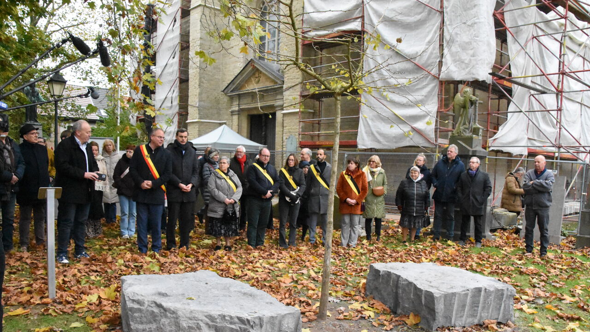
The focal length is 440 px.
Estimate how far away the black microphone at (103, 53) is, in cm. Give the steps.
Edge pixels: (99, 39), (107, 66)
True size across the line of sight: about 40.2 cm
Apparent size = sqrt((107 - 99)^2 + (66 - 39)^2) = 28 px
Distance from the camera = focal length * true size / apparent size = 440 * 40.2 / 28 = 631.7 cm
